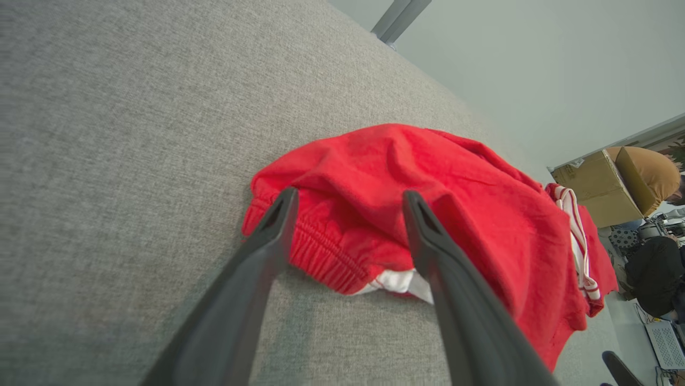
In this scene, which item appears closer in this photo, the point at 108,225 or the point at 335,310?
the point at 108,225

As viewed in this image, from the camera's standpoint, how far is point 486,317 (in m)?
0.060

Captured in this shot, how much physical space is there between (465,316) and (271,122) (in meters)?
0.135

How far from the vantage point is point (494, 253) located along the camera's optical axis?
0.459 ft

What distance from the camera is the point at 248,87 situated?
155 mm

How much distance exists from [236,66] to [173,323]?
0.453ft

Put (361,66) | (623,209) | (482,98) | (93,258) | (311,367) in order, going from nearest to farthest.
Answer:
(93,258)
(311,367)
(361,66)
(482,98)
(623,209)

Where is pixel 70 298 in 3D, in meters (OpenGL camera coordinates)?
(-0.091, -0.038, -0.082)

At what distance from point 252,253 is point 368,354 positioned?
0.332 ft

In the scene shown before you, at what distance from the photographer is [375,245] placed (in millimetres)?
125

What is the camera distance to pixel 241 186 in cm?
13.0

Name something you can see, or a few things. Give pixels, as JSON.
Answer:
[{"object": "elastic waistband", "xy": [326, 258]}]

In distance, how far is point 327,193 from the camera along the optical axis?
0.427ft

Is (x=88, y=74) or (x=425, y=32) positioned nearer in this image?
(x=88, y=74)

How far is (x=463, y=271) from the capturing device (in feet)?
0.230

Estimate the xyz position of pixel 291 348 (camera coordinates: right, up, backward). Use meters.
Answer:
(-0.022, -0.074, -0.117)

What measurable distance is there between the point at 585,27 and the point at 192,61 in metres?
0.785

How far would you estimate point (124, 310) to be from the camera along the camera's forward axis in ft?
0.294
